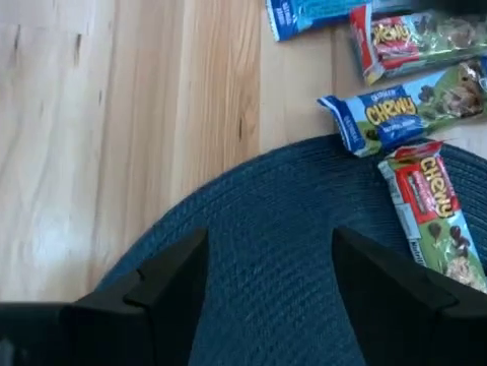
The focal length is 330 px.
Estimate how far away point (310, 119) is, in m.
0.184
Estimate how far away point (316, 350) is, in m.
0.158
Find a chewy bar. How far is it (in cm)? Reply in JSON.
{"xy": [413, 168], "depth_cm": 17.3}
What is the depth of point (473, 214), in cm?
19.4
